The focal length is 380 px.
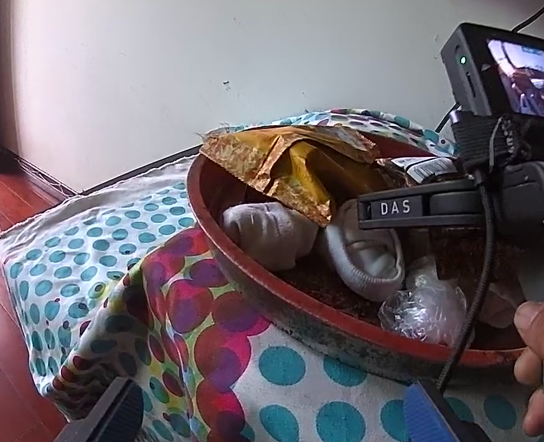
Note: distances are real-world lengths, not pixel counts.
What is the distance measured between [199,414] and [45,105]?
1.407 metres

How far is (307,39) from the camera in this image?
24.28 inches

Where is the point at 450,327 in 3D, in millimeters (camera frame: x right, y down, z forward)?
(98, 56, 186)

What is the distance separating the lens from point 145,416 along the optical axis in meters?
0.304

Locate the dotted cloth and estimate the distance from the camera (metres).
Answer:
(310, 424), 0.158 metres

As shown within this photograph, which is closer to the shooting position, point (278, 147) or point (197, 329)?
point (197, 329)

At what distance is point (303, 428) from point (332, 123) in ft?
1.362

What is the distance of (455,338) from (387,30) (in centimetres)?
51.7

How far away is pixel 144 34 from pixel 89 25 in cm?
26.5

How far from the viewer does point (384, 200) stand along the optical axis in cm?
19.6

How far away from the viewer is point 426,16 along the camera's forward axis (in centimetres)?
49.3

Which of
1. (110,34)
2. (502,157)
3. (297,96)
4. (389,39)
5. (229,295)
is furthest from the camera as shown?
(110,34)

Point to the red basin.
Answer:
(310, 305)

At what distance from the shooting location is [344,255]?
0.224 meters

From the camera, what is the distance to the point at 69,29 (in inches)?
38.40

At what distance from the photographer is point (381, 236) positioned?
229mm

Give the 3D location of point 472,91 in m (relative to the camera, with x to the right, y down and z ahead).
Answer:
(0.085, -0.058, 0.142)

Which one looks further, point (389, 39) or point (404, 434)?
point (389, 39)

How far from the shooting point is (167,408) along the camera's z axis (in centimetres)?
28.1
